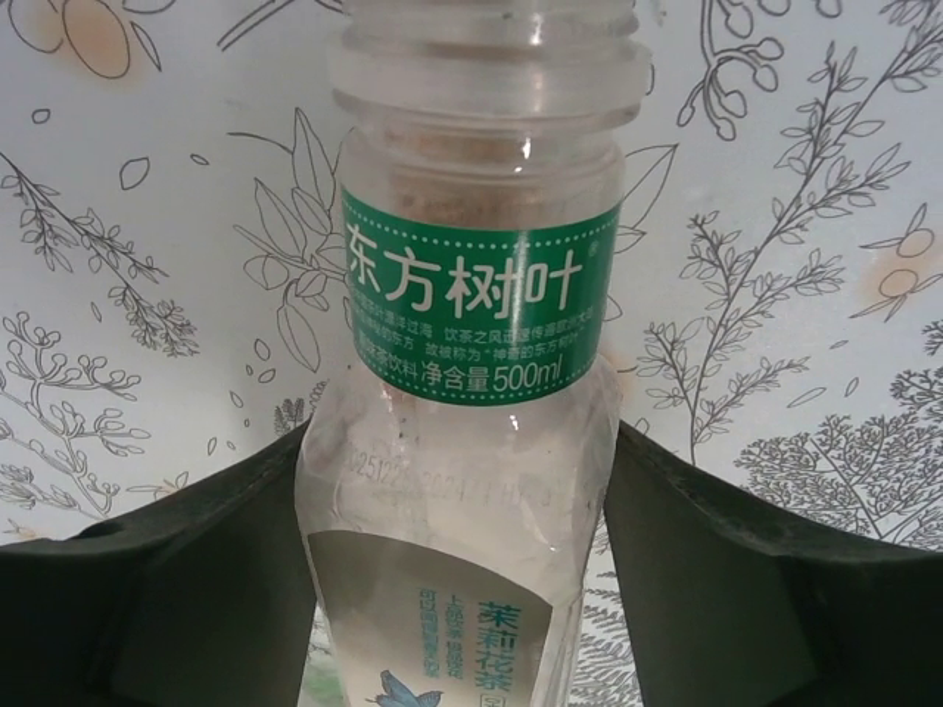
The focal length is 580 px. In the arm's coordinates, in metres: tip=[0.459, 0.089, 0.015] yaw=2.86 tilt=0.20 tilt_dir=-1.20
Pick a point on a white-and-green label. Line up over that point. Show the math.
White-and-green label: pixel (473, 317)
Going straight down, the gripper lands at: (467, 425)
Offset right in the image ≈ 0.006 m
Offset up in the image ≈ 0.061 m
Image right, in the arm's axes = (cos(yaw), sin(yaw)) = (cos(2.86), sin(2.86)) = (-0.961, 0.278)
Image up, in the arm's axes = (-sin(yaw), cos(yaw)) = (-0.278, -0.961)
Move = offset right × image right + offset up × image up = 0.006 × (-0.961, 0.278) + 0.061 × (-0.278, -0.961) = (-0.023, -0.057) m
Target = tip + move = (0.459, 0.089) + (-0.023, -0.057) = (0.436, 0.032) m
Distance to move = √((-0.023)² + (-0.057)²) = 0.061 m
Already lined up (within 0.02 m)? 0.061 ≥ 0.02, so no
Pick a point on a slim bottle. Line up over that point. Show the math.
Slim bottle: pixel (457, 460)
Going straight down, the gripper lands at: (467, 425)
Offset right in the image ≈ 0.004 m
Offset up in the image ≈ 0.038 m, ignoring height (the point only appears below the landing spot because of the viewpoint)
Image right, in the arm's axes = (cos(yaw), sin(yaw)) = (cos(2.86), sin(2.86)) = (-0.961, 0.278)
Image up, in the arm's axes = (-sin(yaw), cos(yaw)) = (-0.278, -0.961)
Move = offset right × image right + offset up × image up = 0.004 × (-0.961, 0.278) + 0.038 × (-0.278, -0.961) = (-0.014, -0.035) m
Target = tip + move = (0.459, 0.089) + (-0.014, -0.035) = (0.445, 0.054) m
Distance to move = √((-0.014)² + (-0.035)²) = 0.038 m
Already lined up (within 0.02 m)? 0.038 ≥ 0.02, so no
